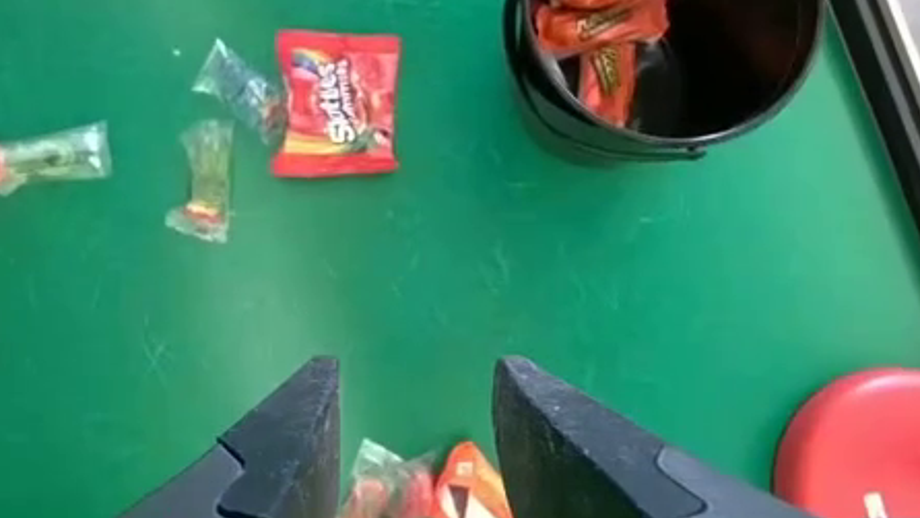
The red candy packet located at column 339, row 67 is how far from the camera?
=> Depth: 426 millimeters.
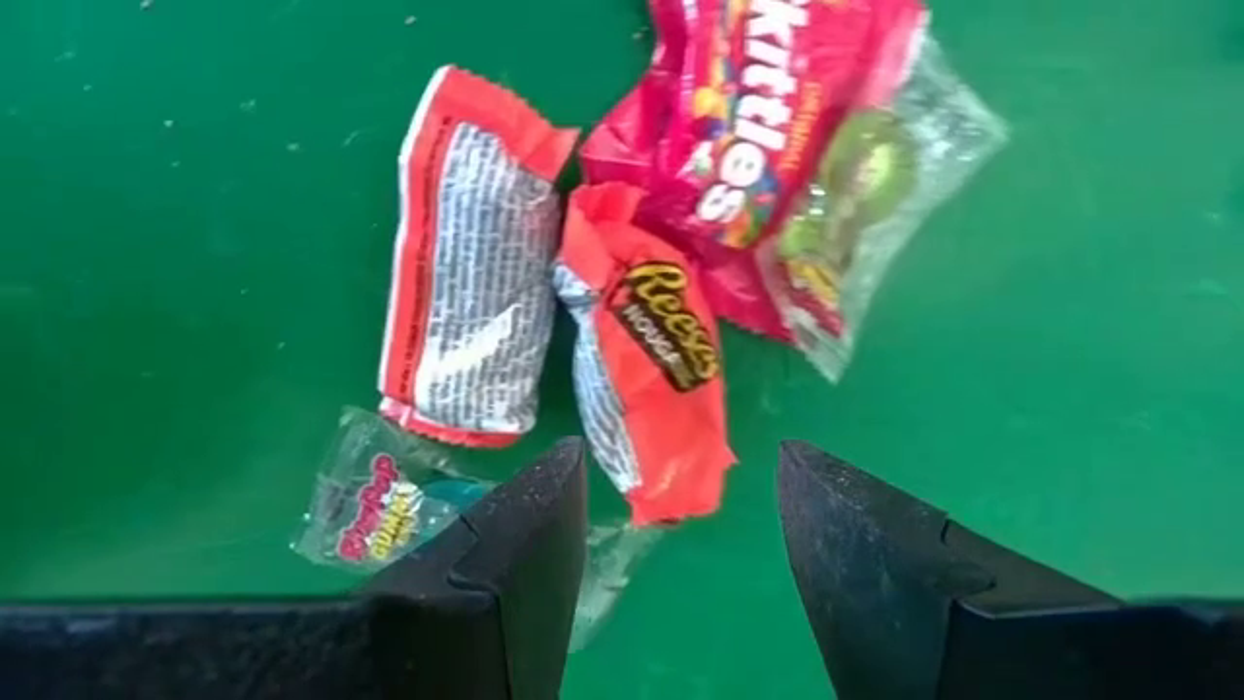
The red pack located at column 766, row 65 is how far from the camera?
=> Depth: 132 millimeters.
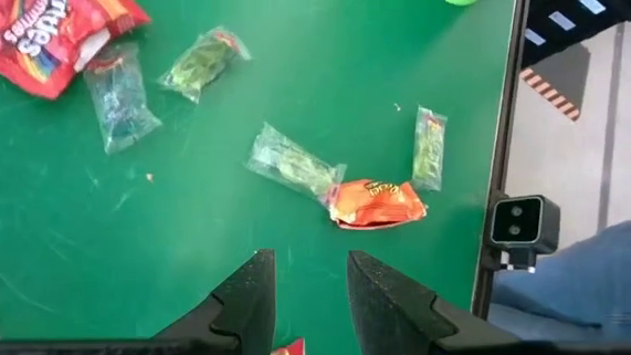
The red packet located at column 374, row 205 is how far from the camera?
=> Depth: 281 millimeters.
